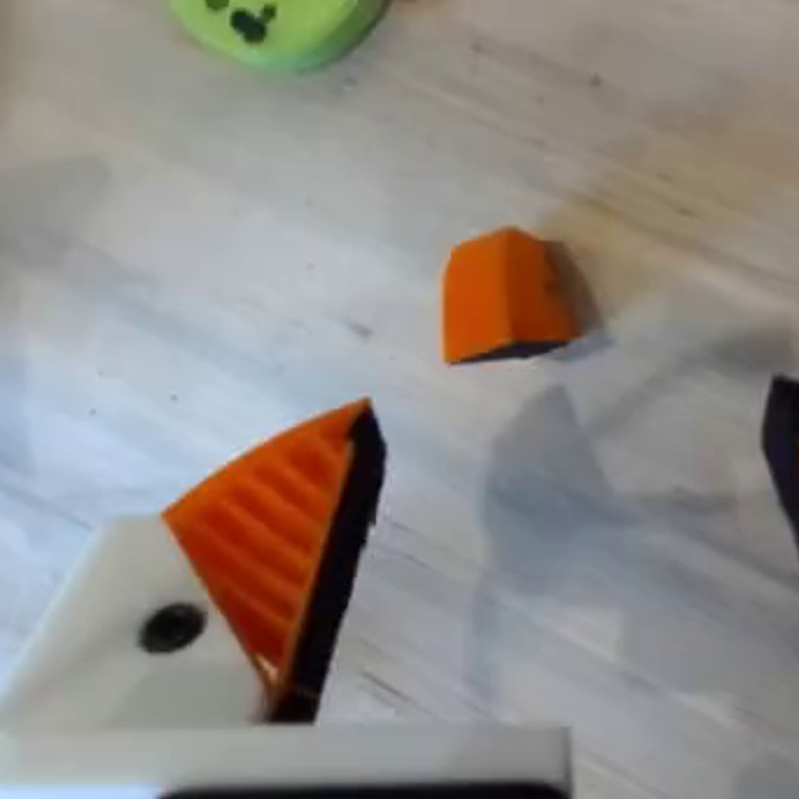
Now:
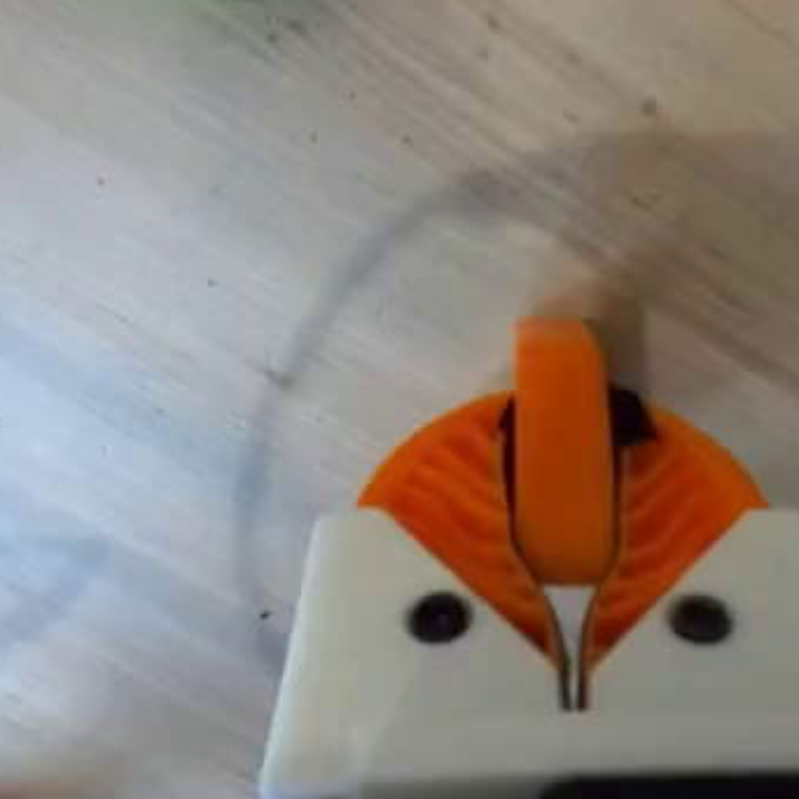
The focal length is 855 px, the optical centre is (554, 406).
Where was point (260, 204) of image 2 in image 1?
[340, 205]
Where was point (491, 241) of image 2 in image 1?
[503, 203]
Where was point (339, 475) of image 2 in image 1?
[404, 399]
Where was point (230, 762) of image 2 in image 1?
[347, 654]
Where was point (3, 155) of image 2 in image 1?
[176, 202]
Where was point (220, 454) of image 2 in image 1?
[325, 396]
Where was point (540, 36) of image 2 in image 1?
[521, 49]
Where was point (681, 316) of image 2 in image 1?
[654, 235]
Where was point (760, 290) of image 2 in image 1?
[714, 204]
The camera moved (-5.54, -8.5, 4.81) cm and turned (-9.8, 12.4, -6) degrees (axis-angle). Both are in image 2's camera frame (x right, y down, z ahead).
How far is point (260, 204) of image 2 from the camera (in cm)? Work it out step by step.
Match in image 1: (340, 205)
Lens distortion: small
Without the rotation = (340, 205) rotated by (9.8, -12.4, 6) degrees = (142, -18)
Parallax in y = -18 − 204 = -222 px
Pixels from centre = -18 − 406 = -424 px
Depth = (focal length × move down − pixels from centre × move ahead) ÷ parallax = (855 × (-8.5) − (-424) × 4.81) ÷ (-222) = (-7267.5 − (-2039.44)) ÷ (-222) = -5228.06 ÷ (-222) = 23.5 cm
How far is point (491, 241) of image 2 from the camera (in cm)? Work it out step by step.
Match in image 1: (503, 203)
Lens distortion: small
Without the rotation = (503, 203) rotated by (9.8, -12.4, 6) degrees = (335, 14)
Parallax in y = 14 − 241 = -227 px
Pixels from centre = 14 − 406 = -392 px
Depth = (focal length × move down − pixels from centre × move ahead) ÷ parallax = (855 × (-8.5) − (-392) × 4.81) ÷ (-227) = (-7267.5 − (-1885.52)) ÷ (-227) = -5381.98 ÷ (-227) = 23.7 cm
